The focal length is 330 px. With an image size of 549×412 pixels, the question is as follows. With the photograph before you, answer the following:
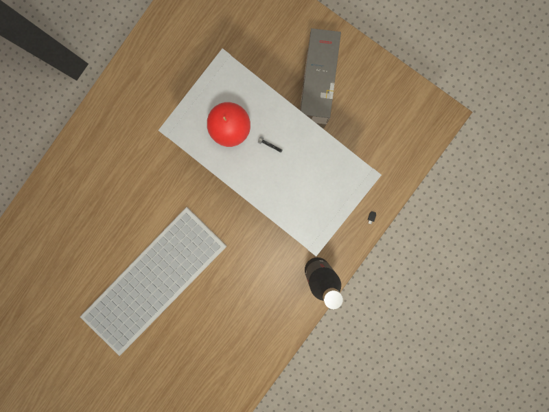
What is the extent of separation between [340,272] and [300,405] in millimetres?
1009

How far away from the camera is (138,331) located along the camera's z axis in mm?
758

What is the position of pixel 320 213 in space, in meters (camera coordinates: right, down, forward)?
(0.070, 0.011, 0.494)

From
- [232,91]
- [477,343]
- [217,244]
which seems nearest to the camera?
[232,91]

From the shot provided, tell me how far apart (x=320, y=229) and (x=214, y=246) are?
1.092 feet

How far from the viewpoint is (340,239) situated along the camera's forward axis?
2.496ft

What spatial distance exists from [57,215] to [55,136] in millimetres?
890

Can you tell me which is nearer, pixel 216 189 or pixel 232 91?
pixel 232 91

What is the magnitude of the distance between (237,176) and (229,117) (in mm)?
94

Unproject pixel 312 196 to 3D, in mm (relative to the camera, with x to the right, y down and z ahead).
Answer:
(57, -15, 493)

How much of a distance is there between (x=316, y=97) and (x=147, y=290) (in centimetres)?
56.8

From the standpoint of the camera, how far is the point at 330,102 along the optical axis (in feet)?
2.177

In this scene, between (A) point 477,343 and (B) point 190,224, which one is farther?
(A) point 477,343

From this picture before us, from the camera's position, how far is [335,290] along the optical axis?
53.7 cm

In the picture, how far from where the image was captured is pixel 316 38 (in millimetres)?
662

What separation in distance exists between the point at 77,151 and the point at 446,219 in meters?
1.395

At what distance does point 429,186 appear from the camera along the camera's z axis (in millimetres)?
1432

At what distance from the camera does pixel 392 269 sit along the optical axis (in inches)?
56.68

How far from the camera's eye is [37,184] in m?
0.771

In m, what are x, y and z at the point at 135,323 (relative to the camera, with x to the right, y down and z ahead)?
(-0.321, 0.272, 0.758)

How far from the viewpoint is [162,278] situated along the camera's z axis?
2.467 feet

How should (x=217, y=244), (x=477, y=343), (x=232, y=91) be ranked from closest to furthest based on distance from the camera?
(x=232, y=91)
(x=217, y=244)
(x=477, y=343)

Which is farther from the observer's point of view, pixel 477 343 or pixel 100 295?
pixel 477 343
